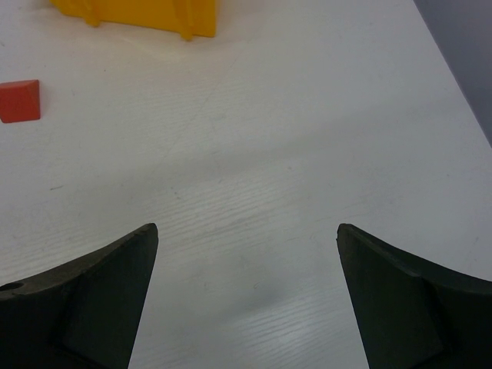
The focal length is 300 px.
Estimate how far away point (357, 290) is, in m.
0.123
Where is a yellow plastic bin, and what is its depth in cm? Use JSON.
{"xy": [192, 18], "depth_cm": 26.4}
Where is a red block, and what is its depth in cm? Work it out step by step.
Position in the image: (19, 96)
Edges: (18, 81), (20, 120)
Span in the image = √((20 - 18)² + (120 - 81)²) = 39 px
Actual span ≈ 3.2 cm
Depth = focal length · actual span / span in the image = 300 · 3.2 / 39 = 24.6 cm
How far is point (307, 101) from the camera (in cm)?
28.4
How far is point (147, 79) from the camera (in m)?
0.273
